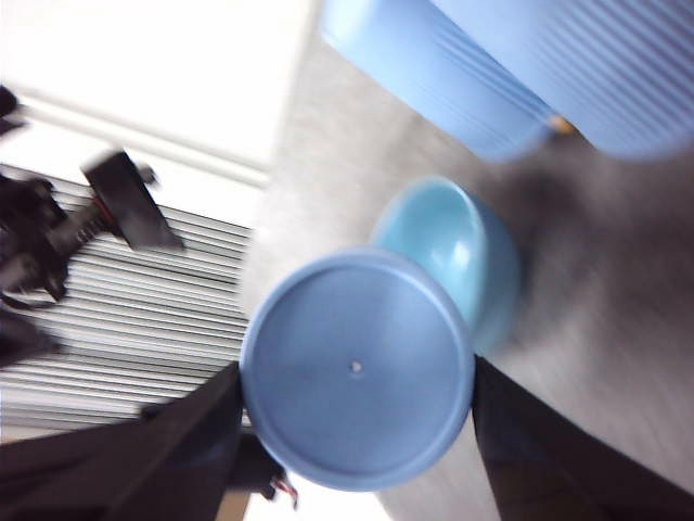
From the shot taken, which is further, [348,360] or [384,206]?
[384,206]

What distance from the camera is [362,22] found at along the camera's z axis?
0.205m

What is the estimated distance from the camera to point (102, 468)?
7.6cm

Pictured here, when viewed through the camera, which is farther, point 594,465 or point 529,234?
point 529,234

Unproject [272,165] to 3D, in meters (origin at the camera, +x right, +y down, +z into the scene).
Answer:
(-0.141, -0.159, 0.832)

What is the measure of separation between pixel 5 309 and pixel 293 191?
43.1 cm

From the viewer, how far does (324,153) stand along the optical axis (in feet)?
2.068

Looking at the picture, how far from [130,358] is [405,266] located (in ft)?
4.438

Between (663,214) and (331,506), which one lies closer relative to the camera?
(663,214)

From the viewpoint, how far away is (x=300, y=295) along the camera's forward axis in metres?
0.116

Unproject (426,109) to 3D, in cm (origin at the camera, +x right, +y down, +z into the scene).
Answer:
(3.6, -7.5, 24.7)

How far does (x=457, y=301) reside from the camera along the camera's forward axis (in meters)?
0.327

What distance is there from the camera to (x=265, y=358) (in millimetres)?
116

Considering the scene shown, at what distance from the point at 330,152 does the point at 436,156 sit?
24.0cm

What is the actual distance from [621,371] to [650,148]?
0.338ft

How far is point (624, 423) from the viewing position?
0.223 m

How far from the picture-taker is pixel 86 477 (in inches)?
2.92
